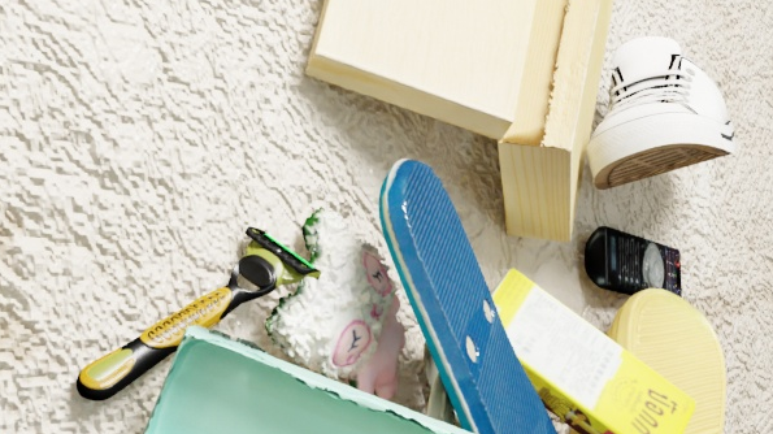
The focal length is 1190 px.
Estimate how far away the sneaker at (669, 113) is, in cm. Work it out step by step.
Opposite edges: (645, 36), (645, 178)
Physical size parallel to the image plane ≈ 10.0 cm
Size in pixels = 178 - 36 = 142 px
Distance = focal length * physical size / size in pixels = 1190 * 10.0 / 142 = 83.8 cm
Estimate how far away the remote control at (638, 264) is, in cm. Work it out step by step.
Opposite edges: (583, 251), (681, 279)
Physical size parallel to the image plane ≈ 7.8 cm
Size in pixels = sqrt((681 - 583)^2 + (279 - 251)^2) = 102 px
Distance = focal length * physical size / size in pixels = 1190 * 7.8 / 102 = 91.0 cm
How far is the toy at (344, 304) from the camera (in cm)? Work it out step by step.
Opposite edges: (339, 214), (286, 357)
Physical size parallel to the image plane ≈ 8.4 cm
Size in pixels = sqrt((339 - 286)^2 + (357 - 214)^2) = 153 px
Distance = focal length * physical size / size in pixels = 1190 * 8.4 / 153 = 65.3 cm
